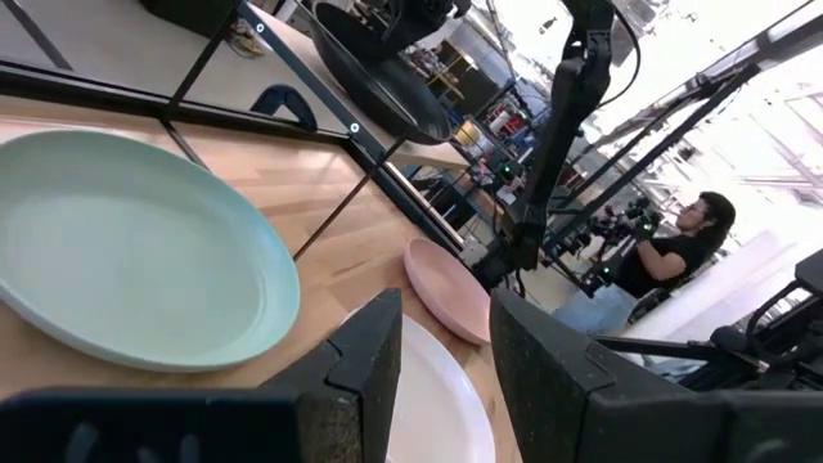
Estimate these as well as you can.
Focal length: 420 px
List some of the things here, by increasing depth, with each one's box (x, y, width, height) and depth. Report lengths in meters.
white plate: [0, 131, 300, 241]; 0.277 m
white plate: [388, 316, 107, 147]; 0.397 m
pink plate: [404, 239, 86, 106]; 0.655 m

